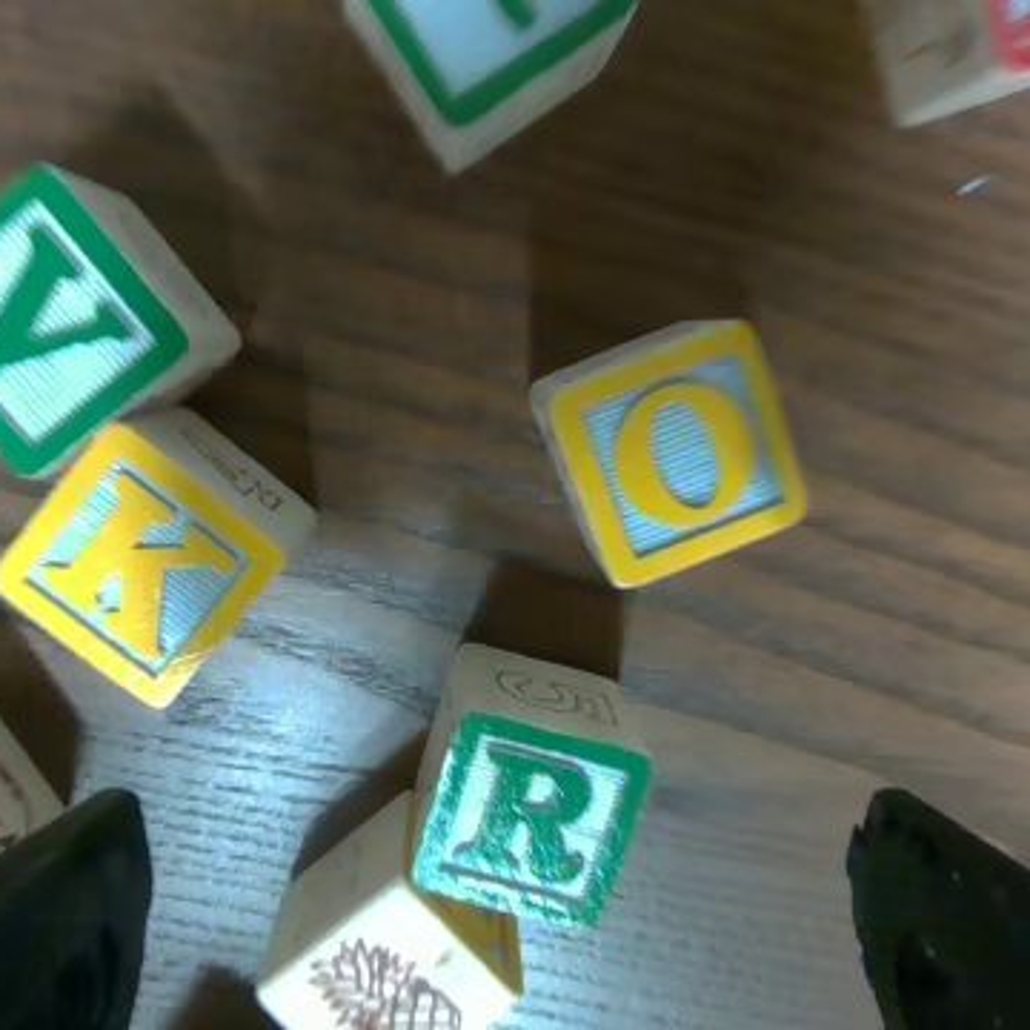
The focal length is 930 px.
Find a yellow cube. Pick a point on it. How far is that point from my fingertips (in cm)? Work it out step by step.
Where the fingertips would meet: at (483, 845), depth: about 9.5 cm
Yellow cube: at (662, 419), depth: about 12.6 cm
Ahead = object depth - fingertip depth = 12.6 - 9.5 = 3.1 cm
Right of the fingertips: about 2.4 cm
Down from the fingertips: about -4.7 cm
Total distance = sqrt(ahead^2 + right^2 + down^2) = sqrt(3.1^2 + 2.4^2 + (-4.7)^2) = 6.1 cm
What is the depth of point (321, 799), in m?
0.166
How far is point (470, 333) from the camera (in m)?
0.152
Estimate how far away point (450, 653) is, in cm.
16.2
